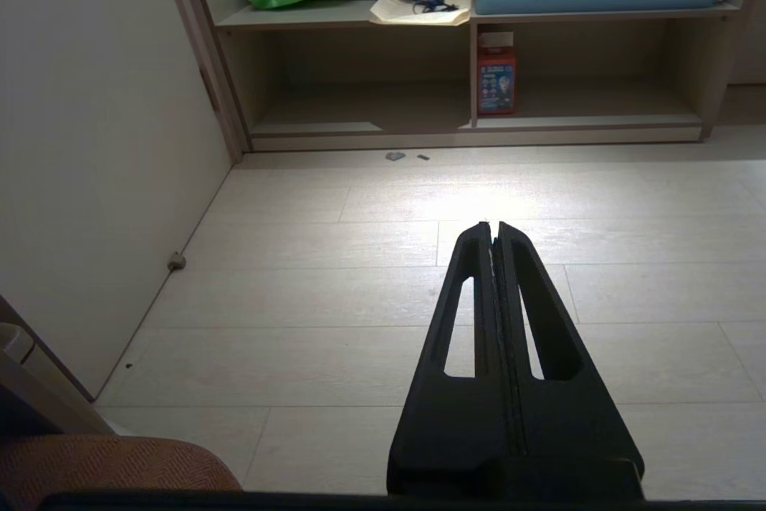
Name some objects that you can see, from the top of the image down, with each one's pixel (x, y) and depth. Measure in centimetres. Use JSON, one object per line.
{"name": "red box", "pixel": [496, 66], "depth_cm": 156.0}
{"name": "wooden shelf", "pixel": [561, 102], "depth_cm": 172.1}
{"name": "wooden shelf", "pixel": [425, 107], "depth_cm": 172.4}

